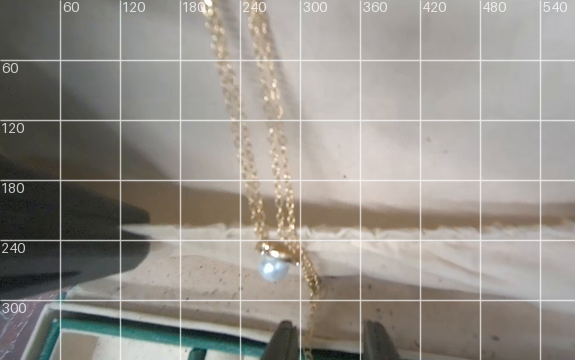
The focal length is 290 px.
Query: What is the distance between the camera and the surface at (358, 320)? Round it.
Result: ~0.11m
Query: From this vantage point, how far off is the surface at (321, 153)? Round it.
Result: ~0.09m
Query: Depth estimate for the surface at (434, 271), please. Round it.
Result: ~0.08m
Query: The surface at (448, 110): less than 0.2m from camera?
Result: yes
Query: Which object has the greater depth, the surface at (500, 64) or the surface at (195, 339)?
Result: the surface at (195, 339)
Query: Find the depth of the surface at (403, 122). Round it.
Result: ~0.07m
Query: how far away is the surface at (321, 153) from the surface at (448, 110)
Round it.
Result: ~0.04m
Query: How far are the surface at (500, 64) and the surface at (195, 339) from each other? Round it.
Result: ~0.13m
